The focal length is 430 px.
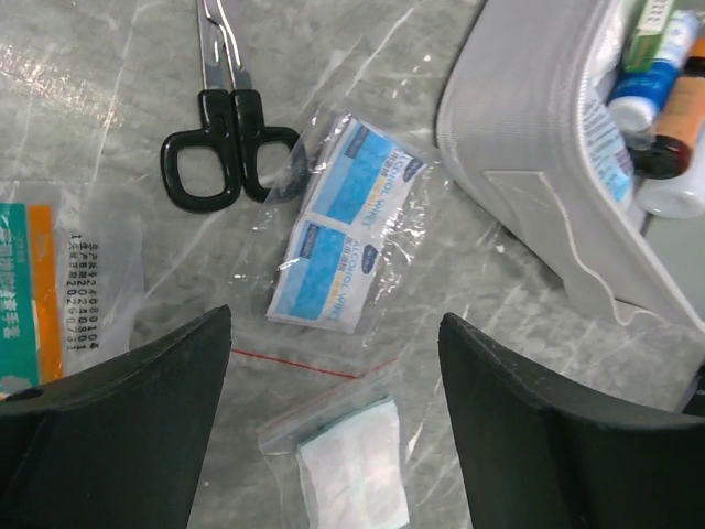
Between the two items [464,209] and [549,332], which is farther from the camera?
[549,332]

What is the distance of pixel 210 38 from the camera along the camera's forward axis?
169 millimetres

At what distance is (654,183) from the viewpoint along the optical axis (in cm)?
32.8

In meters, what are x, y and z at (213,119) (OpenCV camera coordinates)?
(-0.055, -0.059, 0.173)

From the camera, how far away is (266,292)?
0.201 metres

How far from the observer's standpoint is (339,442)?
234mm

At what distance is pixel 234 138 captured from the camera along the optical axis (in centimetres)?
17.8

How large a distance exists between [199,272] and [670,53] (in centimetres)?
33.0

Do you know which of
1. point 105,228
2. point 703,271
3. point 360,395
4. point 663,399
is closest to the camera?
point 105,228

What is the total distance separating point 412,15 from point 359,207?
0.345ft

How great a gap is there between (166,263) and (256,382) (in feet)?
0.233

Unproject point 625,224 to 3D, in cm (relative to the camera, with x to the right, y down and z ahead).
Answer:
(12.8, -2.0, 20.0)

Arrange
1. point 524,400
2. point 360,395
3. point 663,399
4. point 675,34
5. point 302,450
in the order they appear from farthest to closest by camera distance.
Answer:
point 663,399 > point 675,34 > point 360,395 > point 302,450 > point 524,400

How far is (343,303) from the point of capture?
0.215 m

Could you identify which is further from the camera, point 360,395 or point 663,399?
point 663,399

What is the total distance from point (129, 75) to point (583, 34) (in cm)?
17.7

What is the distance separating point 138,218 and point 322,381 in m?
0.120

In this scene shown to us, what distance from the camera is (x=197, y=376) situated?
0.117 meters

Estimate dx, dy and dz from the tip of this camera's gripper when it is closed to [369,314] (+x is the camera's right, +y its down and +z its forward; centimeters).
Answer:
(1.6, 0.8, 8.7)

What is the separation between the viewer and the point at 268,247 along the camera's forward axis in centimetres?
19.7

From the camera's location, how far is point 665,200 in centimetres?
33.0

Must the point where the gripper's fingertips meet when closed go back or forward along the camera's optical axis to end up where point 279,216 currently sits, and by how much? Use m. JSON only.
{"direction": "forward", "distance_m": 0.046}

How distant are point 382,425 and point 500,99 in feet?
0.605

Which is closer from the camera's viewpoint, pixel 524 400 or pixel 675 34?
pixel 524 400

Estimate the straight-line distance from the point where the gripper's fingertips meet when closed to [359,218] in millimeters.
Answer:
71

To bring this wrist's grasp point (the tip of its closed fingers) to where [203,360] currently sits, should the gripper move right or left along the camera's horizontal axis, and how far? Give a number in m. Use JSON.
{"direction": "left", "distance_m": 0.036}

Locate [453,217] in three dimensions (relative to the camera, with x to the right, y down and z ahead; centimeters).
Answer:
(6.1, -3.0, 25.7)
